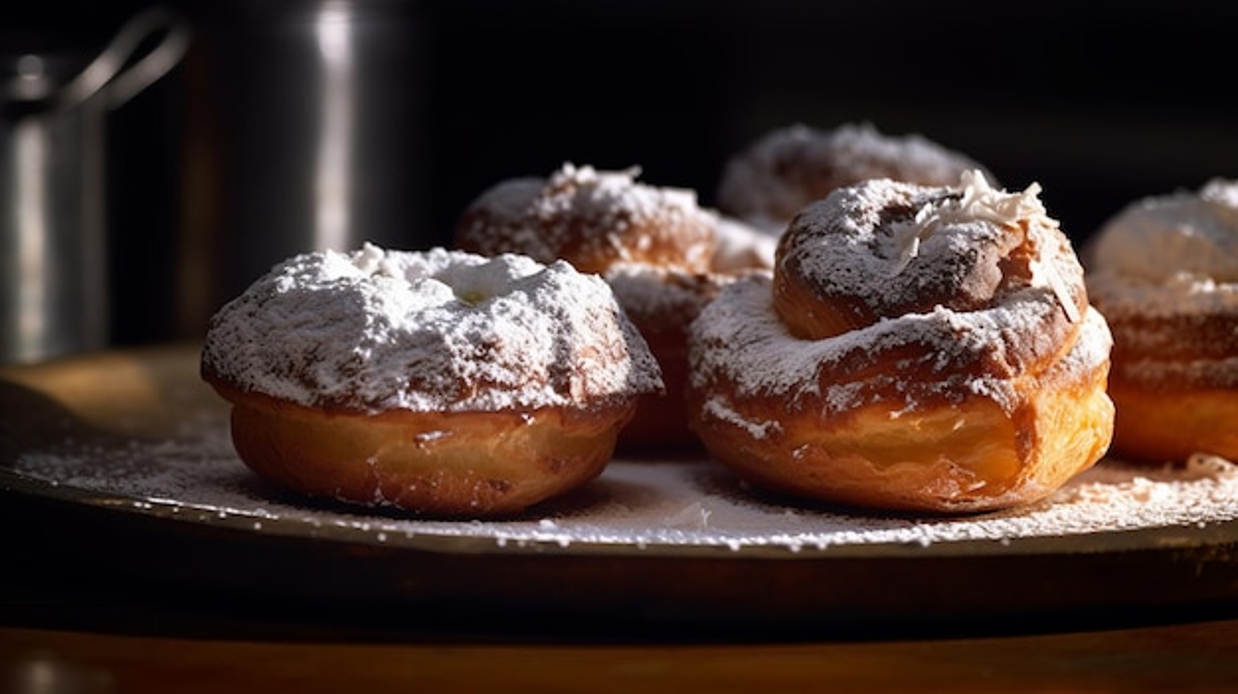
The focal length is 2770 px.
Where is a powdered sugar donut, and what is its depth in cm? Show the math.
Location: (428, 376)
Edge pixels: (202, 372), (661, 384)
Span in pixels = √((661 − 202)² + (384 − 372)²) = 459 px
Real span ≈ 9.0 cm
Depth = focal length × real span / span in pixels = 2770 × 9.0 / 459 = 54.3 cm
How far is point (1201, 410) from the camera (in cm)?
61.1
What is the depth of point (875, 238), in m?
0.566
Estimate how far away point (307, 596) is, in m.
0.490
